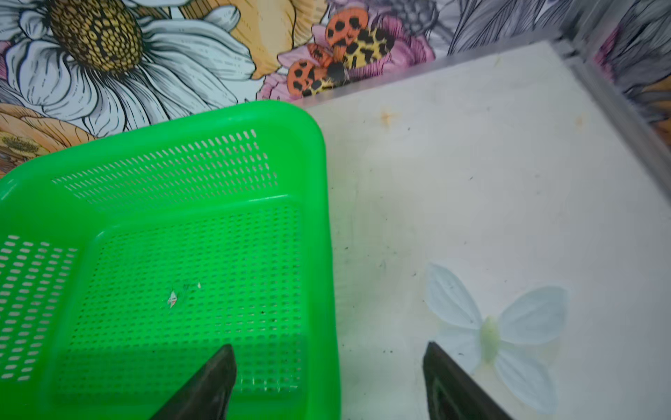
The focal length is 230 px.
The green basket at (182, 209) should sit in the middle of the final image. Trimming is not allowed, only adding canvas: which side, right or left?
left
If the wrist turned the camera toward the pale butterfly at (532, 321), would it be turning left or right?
right
